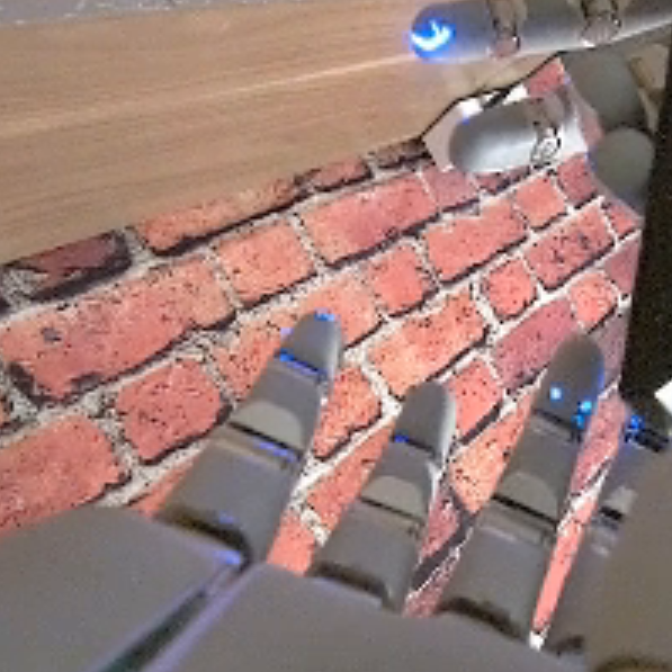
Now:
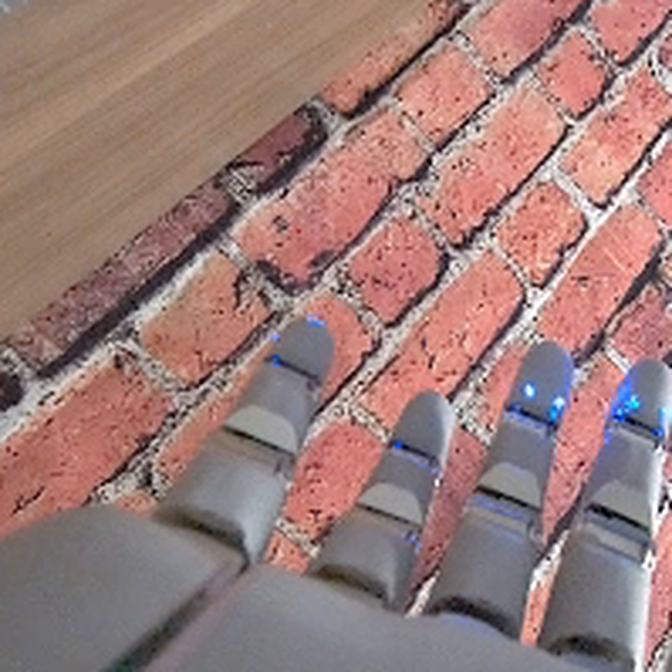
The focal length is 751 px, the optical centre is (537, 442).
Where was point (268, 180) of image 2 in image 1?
[49, 289]
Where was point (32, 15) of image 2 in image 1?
out of view
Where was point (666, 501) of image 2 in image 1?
out of view
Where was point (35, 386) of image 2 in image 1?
out of view
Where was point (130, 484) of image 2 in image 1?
out of view
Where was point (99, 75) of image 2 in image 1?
out of view
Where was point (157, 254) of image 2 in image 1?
out of view
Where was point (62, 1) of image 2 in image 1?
out of view
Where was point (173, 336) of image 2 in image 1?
out of view
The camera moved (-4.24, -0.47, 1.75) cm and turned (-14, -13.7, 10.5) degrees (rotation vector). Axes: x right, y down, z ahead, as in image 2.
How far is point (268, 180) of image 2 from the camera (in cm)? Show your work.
Match in image 1: (49, 289)
Lens distortion: small, but non-square pixels can throw off triangulation
Depth ~ 57.4 cm
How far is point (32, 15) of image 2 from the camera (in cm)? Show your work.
Match in image 1: out of view, so can't triangulate
Depth ~ 29.2 cm
